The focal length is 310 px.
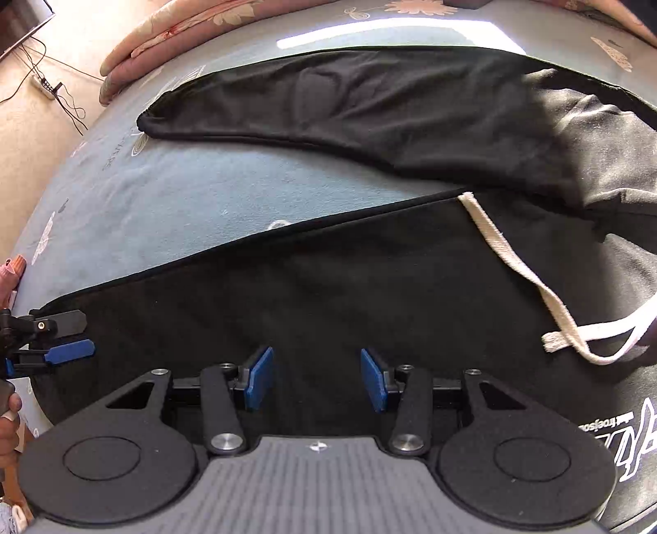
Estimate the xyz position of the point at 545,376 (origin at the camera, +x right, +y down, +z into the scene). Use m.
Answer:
(0.142, 0.058, 0.152)

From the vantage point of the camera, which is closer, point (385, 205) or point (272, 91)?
point (385, 205)

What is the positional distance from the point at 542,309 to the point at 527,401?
0.13 metres

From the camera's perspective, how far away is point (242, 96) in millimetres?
375

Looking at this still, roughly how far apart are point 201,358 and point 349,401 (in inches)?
4.78

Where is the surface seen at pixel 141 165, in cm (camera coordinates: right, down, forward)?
(-28.7, -19.0, 40.1)

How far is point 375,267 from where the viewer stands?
213 millimetres

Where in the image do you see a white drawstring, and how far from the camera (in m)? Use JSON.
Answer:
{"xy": [534, 279], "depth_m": 0.170}

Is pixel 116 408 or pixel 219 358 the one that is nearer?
pixel 116 408

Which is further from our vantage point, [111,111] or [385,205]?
[111,111]

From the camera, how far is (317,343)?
206 millimetres

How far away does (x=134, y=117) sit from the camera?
0.54 meters

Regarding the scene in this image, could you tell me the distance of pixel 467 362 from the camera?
173 millimetres

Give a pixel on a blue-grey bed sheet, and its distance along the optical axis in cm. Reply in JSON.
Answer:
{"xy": [184, 197], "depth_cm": 31.8}

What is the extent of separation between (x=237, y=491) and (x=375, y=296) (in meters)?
0.17

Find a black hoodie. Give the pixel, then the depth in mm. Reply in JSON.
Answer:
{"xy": [369, 287], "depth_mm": 209}

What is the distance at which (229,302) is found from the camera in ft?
0.78

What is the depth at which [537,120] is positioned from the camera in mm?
222

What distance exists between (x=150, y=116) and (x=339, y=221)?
0.44m

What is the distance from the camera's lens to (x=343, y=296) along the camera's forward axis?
0.21 m
